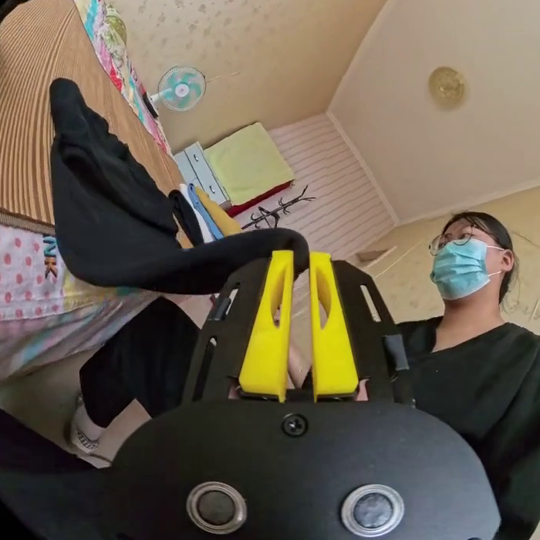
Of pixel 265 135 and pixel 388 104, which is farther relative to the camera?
pixel 265 135

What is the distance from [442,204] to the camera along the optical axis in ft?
6.383

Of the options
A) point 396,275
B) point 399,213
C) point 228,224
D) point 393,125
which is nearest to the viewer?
point 228,224

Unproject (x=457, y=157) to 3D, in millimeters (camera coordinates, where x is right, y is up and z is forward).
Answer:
(1839, 1120, 1437)

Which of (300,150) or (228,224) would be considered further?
(300,150)

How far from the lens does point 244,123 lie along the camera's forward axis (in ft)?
7.876

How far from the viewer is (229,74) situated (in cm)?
152.6

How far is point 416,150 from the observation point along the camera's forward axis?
6.142 ft

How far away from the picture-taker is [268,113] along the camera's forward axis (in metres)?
2.374

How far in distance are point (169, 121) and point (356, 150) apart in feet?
8.490

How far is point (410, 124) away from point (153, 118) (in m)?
2.532

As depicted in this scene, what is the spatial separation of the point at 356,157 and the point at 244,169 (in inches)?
67.53

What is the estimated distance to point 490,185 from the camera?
124.2 cm

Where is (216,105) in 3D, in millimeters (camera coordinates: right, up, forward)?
(-635, 1709, 1881)

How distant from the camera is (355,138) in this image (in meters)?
2.681

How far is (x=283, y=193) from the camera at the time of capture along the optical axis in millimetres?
2783

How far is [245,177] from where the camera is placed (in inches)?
98.34

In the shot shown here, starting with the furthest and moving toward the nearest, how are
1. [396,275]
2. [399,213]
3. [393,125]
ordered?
[399,213] > [393,125] > [396,275]

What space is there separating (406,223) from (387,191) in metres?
0.545

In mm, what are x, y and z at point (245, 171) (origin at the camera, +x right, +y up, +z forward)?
(-324, 1185, 2488)

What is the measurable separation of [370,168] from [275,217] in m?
1.635

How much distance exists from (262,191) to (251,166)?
353mm

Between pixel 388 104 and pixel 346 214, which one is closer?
pixel 388 104
